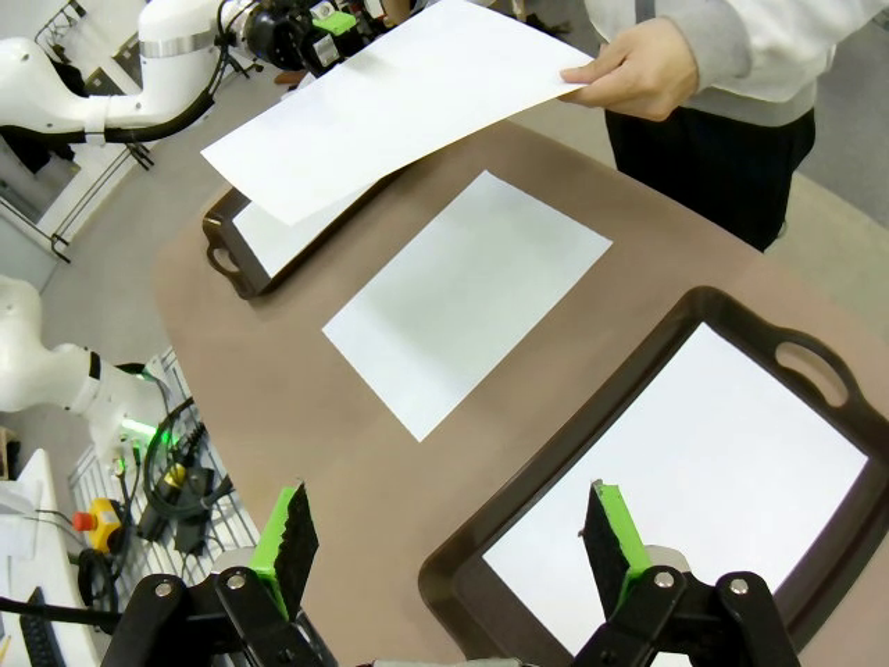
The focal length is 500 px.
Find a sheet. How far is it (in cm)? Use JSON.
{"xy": [479, 277], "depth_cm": 56.0}
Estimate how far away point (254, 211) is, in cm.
78.3
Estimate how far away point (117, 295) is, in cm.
255.5
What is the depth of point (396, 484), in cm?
48.7
